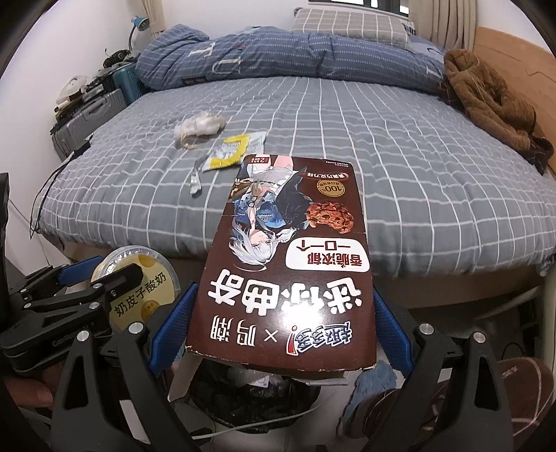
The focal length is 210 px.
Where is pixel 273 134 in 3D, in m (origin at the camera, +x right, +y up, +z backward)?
(-0.017, 0.167, -0.361)

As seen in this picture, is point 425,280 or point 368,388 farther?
point 368,388

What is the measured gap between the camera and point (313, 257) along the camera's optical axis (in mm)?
111

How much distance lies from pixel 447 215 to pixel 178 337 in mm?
314

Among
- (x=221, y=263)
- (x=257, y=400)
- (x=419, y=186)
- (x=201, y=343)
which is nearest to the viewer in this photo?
(x=201, y=343)

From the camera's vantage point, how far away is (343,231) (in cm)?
12.1

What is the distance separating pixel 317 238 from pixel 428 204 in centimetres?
21.5

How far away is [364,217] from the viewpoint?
233 millimetres

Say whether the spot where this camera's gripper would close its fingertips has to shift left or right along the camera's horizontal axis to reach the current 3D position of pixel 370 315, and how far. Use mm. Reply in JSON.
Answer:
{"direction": "right", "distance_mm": 41}

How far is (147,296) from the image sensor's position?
0.494ft

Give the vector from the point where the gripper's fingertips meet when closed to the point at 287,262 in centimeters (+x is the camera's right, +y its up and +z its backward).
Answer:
(0.1, 1.8, 2.0)

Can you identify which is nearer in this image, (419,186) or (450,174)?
(419,186)

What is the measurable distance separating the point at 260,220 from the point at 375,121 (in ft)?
1.36

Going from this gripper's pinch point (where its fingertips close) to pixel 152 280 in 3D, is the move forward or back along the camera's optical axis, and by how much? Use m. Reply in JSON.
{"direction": "forward", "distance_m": 0.030}

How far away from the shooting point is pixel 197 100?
0.61 metres

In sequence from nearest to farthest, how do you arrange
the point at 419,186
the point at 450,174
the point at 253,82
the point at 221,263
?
the point at 221,263
the point at 419,186
the point at 450,174
the point at 253,82

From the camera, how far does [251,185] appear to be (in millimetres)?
146

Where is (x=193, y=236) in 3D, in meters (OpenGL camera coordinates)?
(-0.113, -0.013, -0.252)

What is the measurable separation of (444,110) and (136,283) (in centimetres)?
100.9

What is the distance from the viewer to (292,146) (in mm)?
322

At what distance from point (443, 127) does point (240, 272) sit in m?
0.60

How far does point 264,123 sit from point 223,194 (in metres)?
0.22

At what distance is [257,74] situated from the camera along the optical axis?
776mm

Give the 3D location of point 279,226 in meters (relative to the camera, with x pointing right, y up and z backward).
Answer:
(-0.002, 0.000, -0.123)

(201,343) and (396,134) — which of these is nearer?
(201,343)

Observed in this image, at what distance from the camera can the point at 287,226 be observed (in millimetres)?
123

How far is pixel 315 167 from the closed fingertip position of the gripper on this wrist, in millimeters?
88
